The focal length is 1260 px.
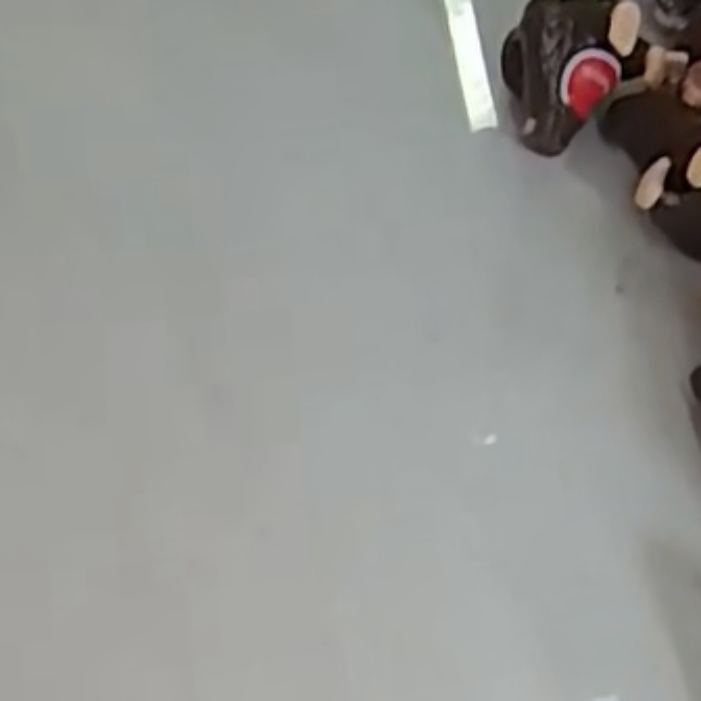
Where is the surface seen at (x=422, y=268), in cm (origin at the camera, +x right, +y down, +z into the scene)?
(1.2, -1.3, 20.8)

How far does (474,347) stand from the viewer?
201mm

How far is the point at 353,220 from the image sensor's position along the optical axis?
209mm

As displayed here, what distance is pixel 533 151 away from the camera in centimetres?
20.8

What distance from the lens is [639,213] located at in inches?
7.85

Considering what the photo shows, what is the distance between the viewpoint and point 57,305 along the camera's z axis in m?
0.209

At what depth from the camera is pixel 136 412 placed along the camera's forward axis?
0.652ft

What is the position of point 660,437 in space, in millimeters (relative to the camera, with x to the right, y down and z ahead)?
(47, 13, 190)

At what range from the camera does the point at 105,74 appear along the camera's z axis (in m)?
0.235

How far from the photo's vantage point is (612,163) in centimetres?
20.9

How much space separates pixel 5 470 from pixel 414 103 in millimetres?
91

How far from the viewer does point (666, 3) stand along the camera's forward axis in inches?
8.37

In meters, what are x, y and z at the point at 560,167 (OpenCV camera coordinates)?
(0.035, -0.030, 0.208)
